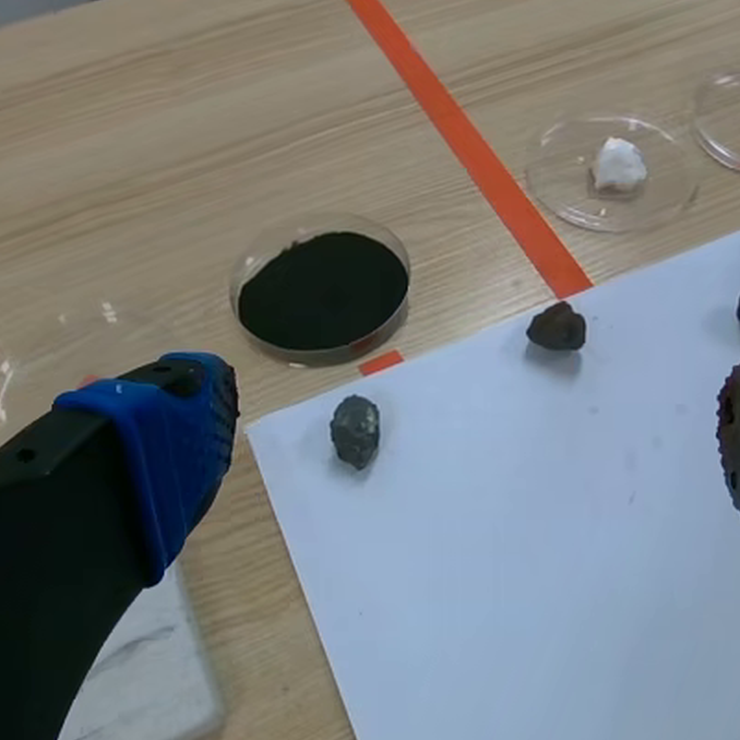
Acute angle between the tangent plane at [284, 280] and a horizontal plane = 2°
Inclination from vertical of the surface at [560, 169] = 90°
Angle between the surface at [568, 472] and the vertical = 89°
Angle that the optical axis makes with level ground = 55°
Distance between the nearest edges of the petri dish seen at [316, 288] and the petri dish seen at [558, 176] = 8.1 cm
